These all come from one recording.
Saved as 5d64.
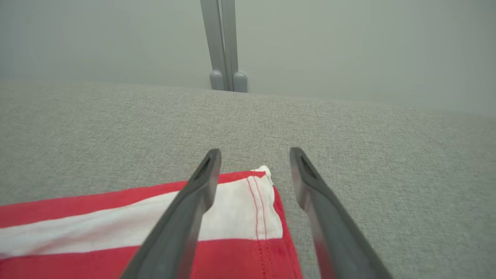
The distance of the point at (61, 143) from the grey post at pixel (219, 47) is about 39.7 cm.
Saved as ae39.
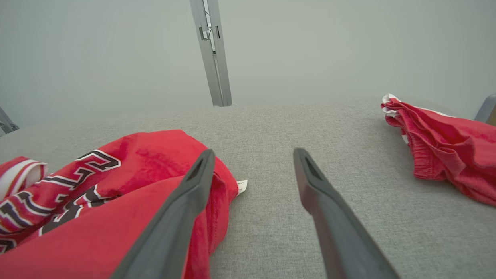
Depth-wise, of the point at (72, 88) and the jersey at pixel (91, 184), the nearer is the jersey at pixel (91, 184).
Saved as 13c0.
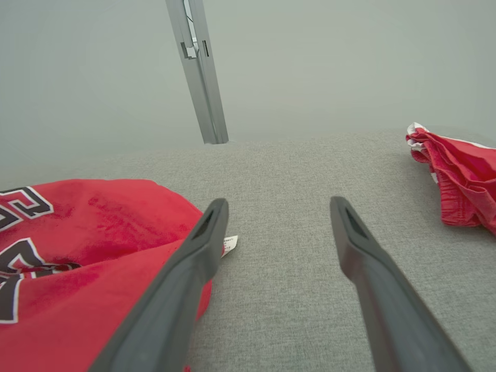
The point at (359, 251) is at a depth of 7.8 cm.
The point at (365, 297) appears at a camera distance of 7.1 cm.
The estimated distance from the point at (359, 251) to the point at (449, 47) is 75.4 cm.
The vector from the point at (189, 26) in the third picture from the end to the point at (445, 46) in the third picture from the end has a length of 58.0 cm.
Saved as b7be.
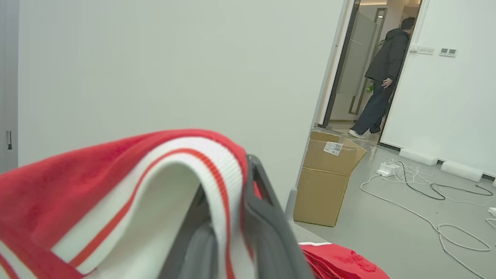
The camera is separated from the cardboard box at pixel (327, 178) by 158.0 cm.
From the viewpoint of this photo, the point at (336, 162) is 161.6 cm away.
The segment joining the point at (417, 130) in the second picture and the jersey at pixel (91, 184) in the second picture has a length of 37.4 cm.
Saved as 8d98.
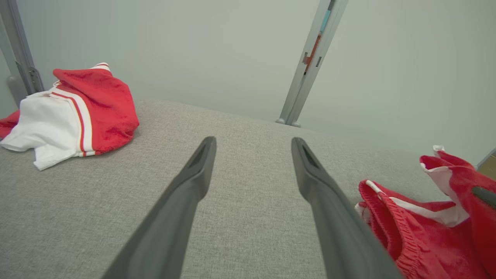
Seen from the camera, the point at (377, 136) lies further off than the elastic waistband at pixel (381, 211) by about 56.5 cm.
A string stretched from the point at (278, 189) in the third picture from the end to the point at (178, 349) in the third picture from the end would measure 24.1 cm.
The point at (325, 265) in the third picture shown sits 20.6 cm from the camera.
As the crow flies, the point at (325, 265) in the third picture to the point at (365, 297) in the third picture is 14.2 cm.
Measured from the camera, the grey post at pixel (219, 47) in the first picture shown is 48.2 cm away.
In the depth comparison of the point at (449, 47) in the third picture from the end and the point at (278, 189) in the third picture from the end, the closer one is the point at (278, 189) in the third picture from the end.
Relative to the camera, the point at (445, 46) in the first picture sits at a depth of 39.2 cm.
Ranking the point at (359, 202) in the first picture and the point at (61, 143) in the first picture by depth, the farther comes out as the point at (61, 143) in the first picture.
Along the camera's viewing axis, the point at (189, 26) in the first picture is 45.4 cm out.
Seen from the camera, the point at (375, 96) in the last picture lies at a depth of 69.9 cm.
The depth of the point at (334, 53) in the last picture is 62.6 cm.
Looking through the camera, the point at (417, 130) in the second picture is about 22.0 cm away.
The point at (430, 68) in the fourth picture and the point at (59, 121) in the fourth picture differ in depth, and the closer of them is the point at (59, 121) in the fourth picture.
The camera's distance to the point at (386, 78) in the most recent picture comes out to 66.3 cm.
